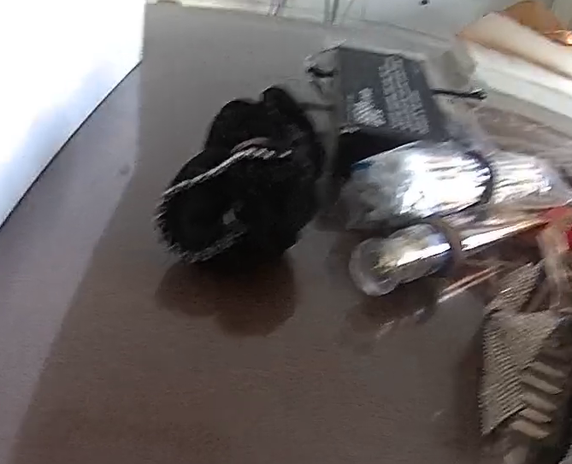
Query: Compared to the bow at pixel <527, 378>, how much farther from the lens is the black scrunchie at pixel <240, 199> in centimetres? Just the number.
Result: 3
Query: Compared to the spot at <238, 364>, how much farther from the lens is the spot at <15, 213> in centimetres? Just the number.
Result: 5
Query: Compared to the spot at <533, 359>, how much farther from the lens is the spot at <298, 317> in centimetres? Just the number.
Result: 3
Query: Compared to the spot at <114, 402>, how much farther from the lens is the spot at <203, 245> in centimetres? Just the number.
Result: 4
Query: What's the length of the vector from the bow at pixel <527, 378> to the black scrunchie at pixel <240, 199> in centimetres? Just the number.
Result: 12
